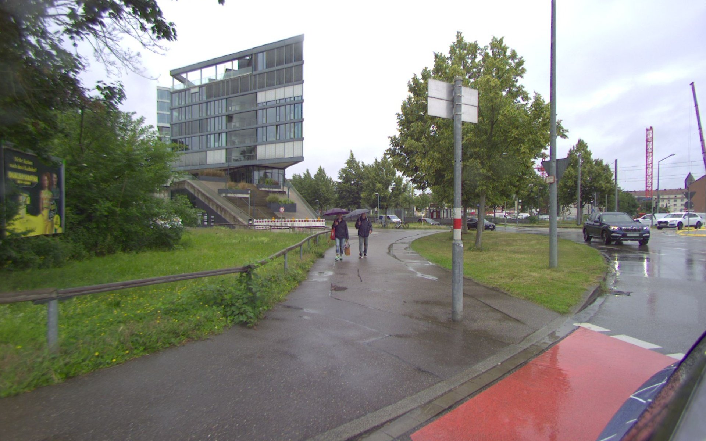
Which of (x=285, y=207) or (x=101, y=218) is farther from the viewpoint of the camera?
(x=285, y=207)

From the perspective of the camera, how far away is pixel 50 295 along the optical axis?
6.41 meters

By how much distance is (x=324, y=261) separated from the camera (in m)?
11.6

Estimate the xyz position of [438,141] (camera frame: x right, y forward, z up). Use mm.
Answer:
(4115, 16685, 3293)

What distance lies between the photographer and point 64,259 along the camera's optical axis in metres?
12.1

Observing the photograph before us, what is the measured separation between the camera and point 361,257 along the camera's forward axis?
13.1 meters

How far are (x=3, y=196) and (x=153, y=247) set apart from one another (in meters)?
6.64

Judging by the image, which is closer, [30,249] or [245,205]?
[30,249]

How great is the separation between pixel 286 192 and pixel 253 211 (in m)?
17.4

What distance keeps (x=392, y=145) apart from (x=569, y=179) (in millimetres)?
55560

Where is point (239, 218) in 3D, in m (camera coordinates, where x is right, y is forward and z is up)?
(-12.28, 41.18, -0.22)

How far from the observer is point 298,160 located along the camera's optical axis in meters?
57.8

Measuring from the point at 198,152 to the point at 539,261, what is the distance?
222 feet

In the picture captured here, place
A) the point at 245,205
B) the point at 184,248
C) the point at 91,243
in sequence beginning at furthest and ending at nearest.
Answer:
the point at 245,205 > the point at 184,248 > the point at 91,243

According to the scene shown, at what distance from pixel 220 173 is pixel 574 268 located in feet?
174

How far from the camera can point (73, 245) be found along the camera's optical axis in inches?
513

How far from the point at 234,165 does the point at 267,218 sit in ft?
86.7

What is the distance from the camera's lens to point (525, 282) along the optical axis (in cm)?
812

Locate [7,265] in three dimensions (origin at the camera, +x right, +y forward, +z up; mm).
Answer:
(-8154, 8732, -1142)

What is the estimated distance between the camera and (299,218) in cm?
4744

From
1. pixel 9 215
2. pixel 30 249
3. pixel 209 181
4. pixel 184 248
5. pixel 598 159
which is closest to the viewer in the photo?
pixel 9 215

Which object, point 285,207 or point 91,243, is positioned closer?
point 91,243

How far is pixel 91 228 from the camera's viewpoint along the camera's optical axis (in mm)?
14144
